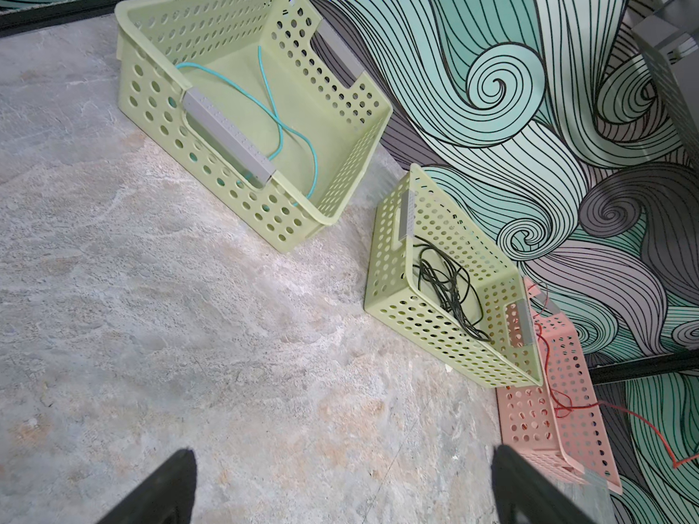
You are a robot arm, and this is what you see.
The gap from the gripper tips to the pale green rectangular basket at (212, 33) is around 40.7 cm.
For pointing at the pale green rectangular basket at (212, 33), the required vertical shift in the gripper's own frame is up.
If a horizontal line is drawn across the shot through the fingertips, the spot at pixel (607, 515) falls below it.
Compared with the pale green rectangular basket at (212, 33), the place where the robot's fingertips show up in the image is lower.
